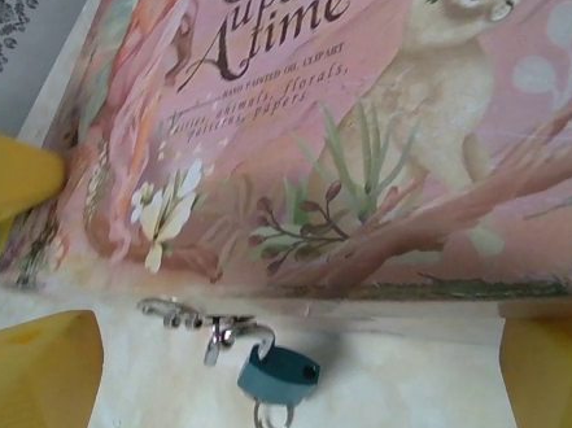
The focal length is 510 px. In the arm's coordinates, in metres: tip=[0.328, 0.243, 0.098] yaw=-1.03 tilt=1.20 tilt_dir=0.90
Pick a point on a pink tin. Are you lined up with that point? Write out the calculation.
Pink tin: pixel (402, 112)
Going straight down, the gripper lands at: (500, 390)
Offset right in the picture ≈ 0.028 m (measured in the arm's xy plane; from this camera angle, the point appears left of the landing spot)
Offset up in the picture ≈ 0.037 m
Picture right, in the arm's axes = (cos(yaw), sin(yaw)) = (cos(-1.03), sin(-1.03)) = (0.515, -0.857)
Picture up, in the arm's axes = (-sin(yaw), cos(yaw)) = (0.857, 0.515)
Move = offset right × picture right + offset up × picture up = 0.028 × (0.515, -0.857) + 0.037 × (0.857, 0.515) = (0.046, -0.005) m
New position = tip + move = (0.328, 0.243) + (0.046, -0.005) = (0.374, 0.238) m
Length of the move = √(0.046² + (-0.005)²) = 0.046 m
Lined up (within 0.02 m)? 0.046 ≥ 0.02, so no
